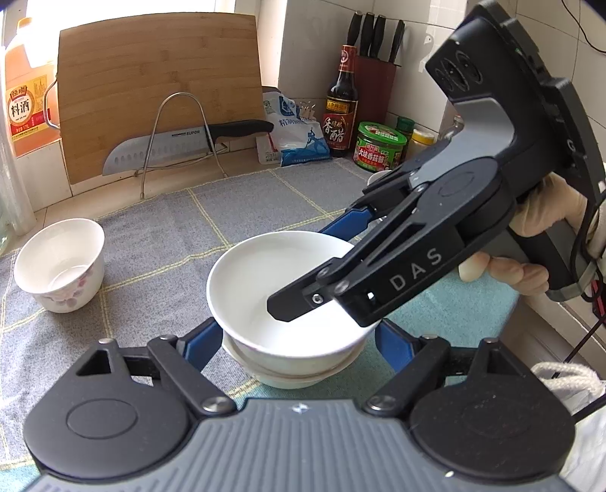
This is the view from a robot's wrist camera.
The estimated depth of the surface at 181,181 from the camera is 42.3 cm.
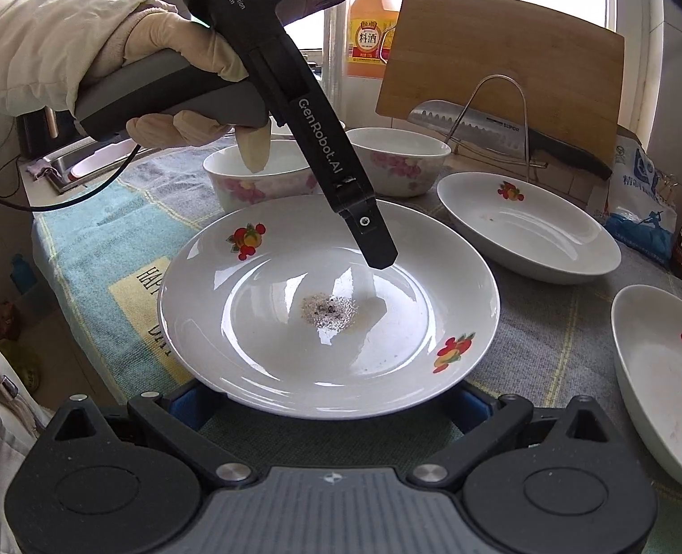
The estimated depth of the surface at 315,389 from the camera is 13.4 cm.
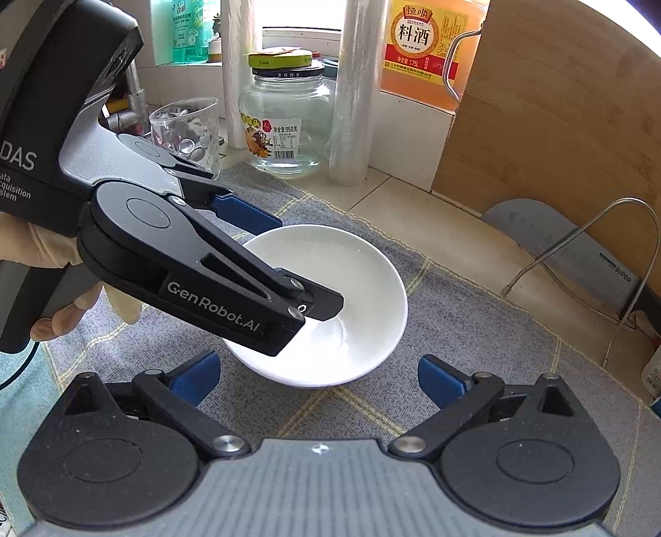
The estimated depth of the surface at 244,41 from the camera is 28.6 cm.
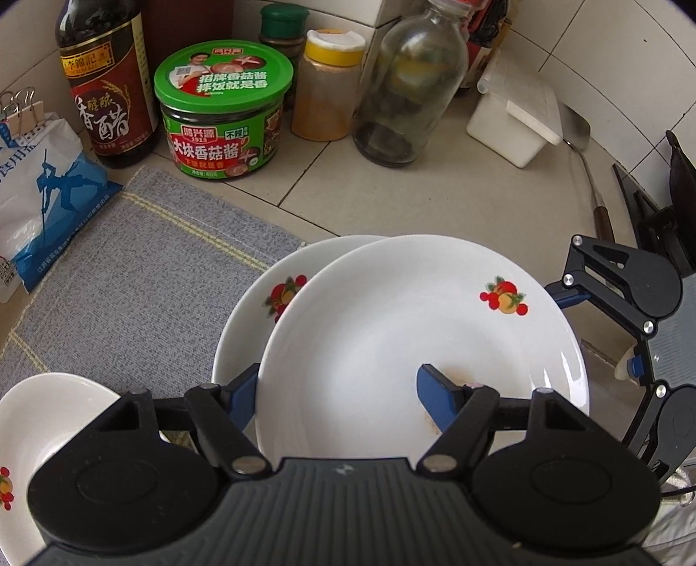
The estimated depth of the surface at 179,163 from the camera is 21.7 cm.
